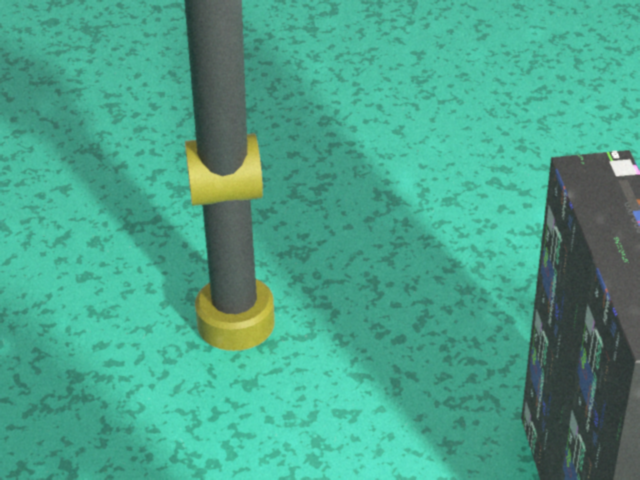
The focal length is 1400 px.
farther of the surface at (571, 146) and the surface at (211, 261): surface at (571, 146)
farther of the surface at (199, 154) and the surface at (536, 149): surface at (536, 149)
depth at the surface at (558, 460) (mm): 1070
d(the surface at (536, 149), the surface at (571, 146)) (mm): 38
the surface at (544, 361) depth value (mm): 1085
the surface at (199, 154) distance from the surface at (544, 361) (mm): 320
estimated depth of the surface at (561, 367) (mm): 1033
